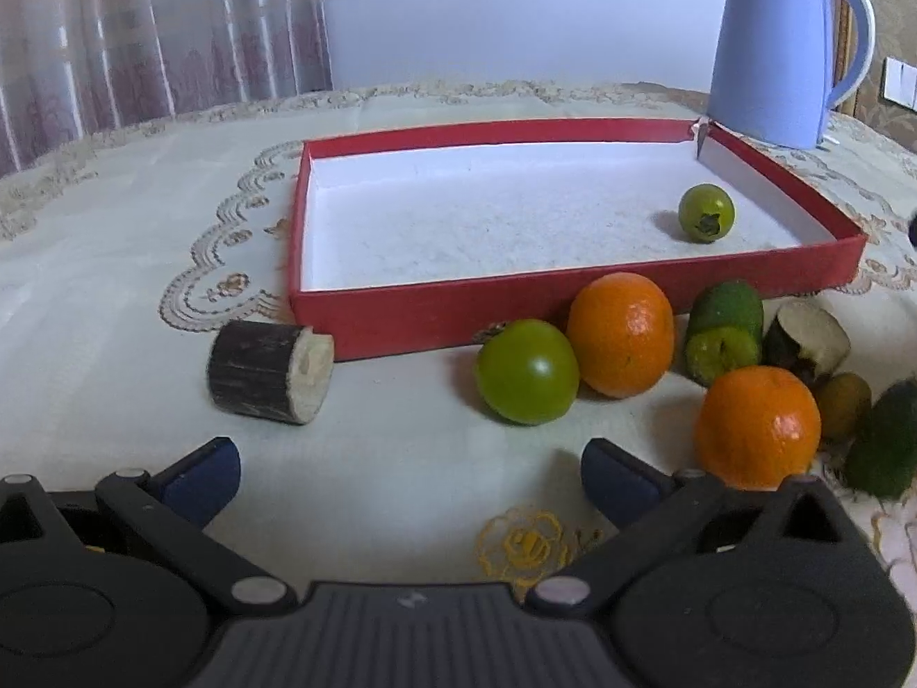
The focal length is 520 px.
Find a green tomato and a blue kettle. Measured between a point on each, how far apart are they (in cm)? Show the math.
Green tomato: pixel (528, 372), depth ≈ 15.9 cm
Blue kettle: pixel (774, 90), depth ≈ 41.9 cm
Difference across the image ≈ 44.2 cm
Depth difference = 41.9 - 15.9 = 26.0 cm
Total distance = sqrt(difference across the image^2 + depth difference^2) = sqrt(44.2^2 + 26.0^2) = 51.3 cm
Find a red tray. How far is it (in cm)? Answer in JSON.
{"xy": [427, 238], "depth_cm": 27.4}
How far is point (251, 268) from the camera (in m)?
0.267
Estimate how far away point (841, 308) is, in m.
0.211
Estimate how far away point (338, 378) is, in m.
0.195
